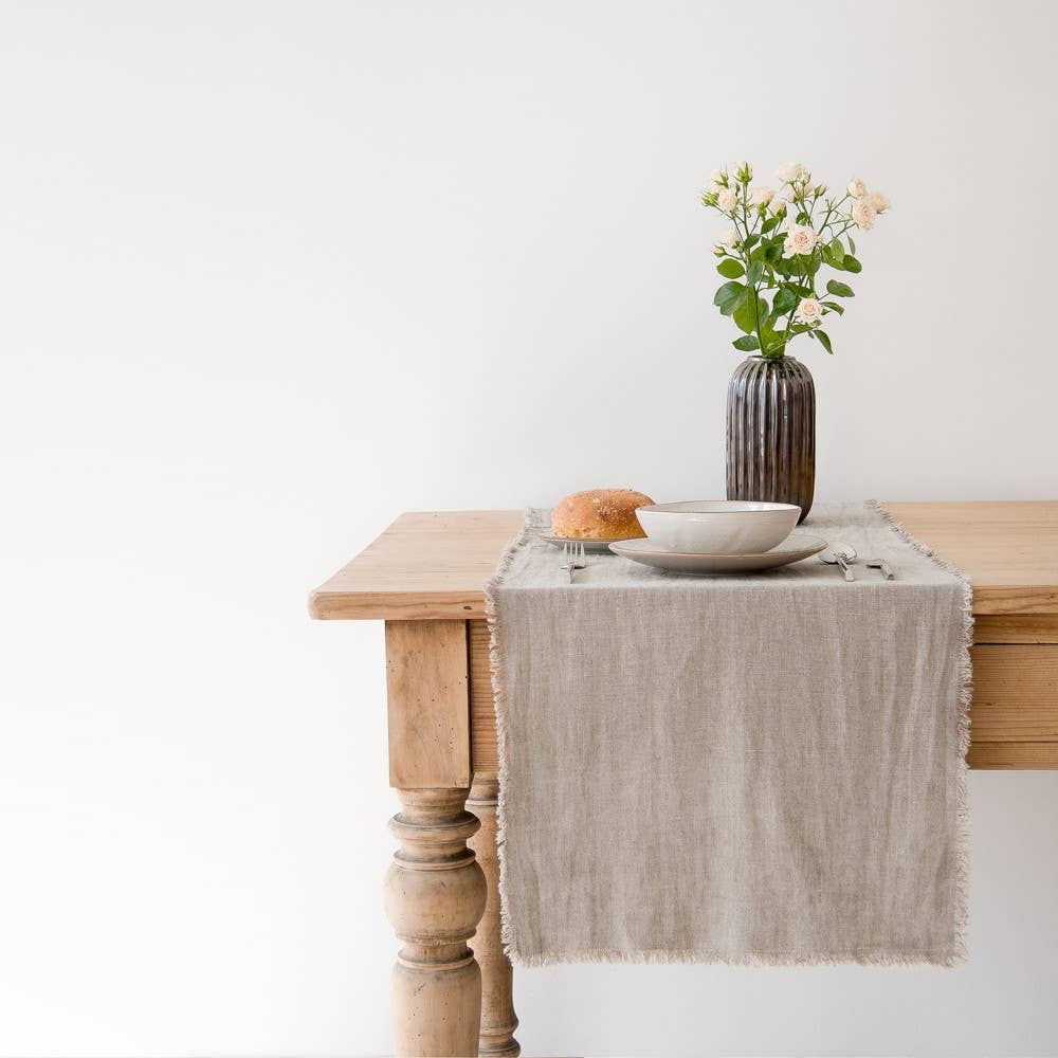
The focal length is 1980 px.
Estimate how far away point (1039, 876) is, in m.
2.755
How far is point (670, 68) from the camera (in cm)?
267.0
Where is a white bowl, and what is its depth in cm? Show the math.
Pixel: (718, 525)
Opposite edges: (640, 523), (795, 525)
Apparent size = sqrt((795 - 640)^2 + (525 - 523)^2) = 155 px
Physical size ≈ 15.9 cm
Depth = focal length * physical size / apparent size = 1980 * 15.9 / 155 = 203.1 cm
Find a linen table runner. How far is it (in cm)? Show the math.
Pixel: (732, 756)
Opposite edges: (504, 756), (965, 752)
Apparent size = sqrt((965 - 504)^2 + (756 - 752)^2) = 461 px
Physical size ≈ 46.0 cm
Depth = focal length * physical size / apparent size = 1980 * 46.0 / 461 = 197.6 cm
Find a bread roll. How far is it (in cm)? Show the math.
Pixel: (599, 514)
Opposite edges: (551, 518), (653, 502)
Apparent size = sqrt((653 - 551)^2 + (518 - 502)^2) = 103 px
Physical size ≈ 11.4 cm
Depth = focal length * physical size / apparent size = 1980 * 11.4 / 103 = 219.1 cm
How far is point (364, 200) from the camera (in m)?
2.723
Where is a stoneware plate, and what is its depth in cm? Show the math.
Pixel: (717, 561)
Opposite edges: (614, 552), (825, 546)
Apparent size = sqrt((825 - 614)^2 + (552 - 546)^2) = 211 px
Physical size ≈ 21.5 cm
Depth = focal length * physical size / apparent size = 1980 * 21.5 / 211 = 201.8 cm
